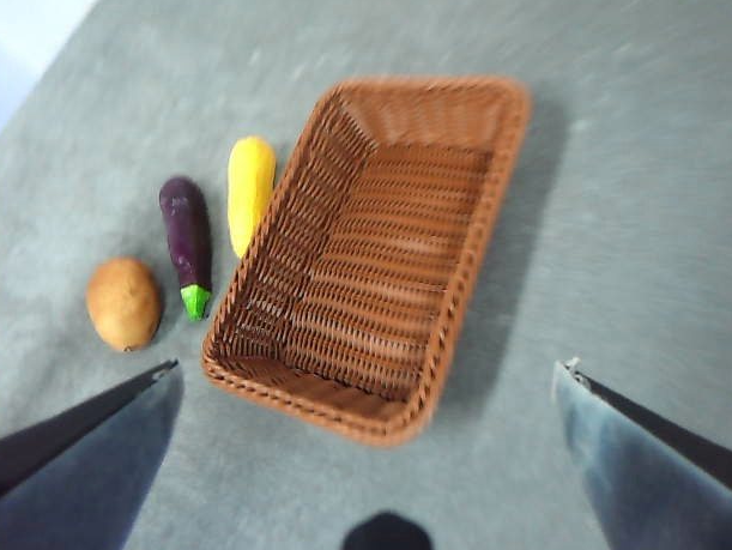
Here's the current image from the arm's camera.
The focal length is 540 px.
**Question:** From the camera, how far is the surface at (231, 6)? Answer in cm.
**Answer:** about 74cm

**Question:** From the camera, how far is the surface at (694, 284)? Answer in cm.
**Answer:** about 36cm

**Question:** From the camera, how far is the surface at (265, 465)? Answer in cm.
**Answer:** about 42cm

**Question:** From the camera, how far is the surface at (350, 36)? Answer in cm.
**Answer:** about 62cm

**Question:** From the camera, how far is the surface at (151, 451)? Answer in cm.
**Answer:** about 11cm

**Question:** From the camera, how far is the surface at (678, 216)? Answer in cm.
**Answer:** about 38cm

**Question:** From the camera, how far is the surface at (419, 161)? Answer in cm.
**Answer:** about 49cm

